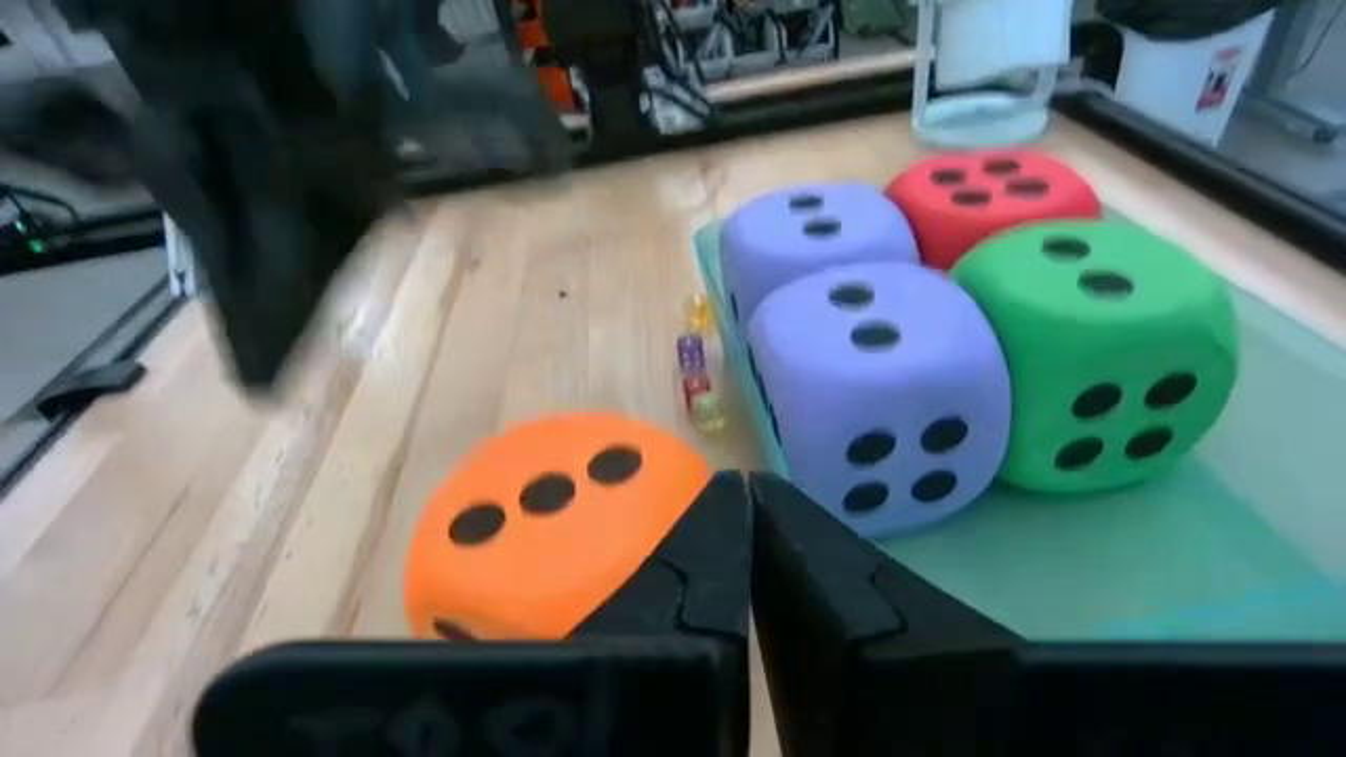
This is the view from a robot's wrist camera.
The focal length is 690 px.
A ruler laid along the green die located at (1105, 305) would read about 10.1 cm.
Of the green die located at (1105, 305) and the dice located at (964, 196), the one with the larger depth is the dice.
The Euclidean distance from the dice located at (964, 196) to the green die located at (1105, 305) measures 9.8 cm.
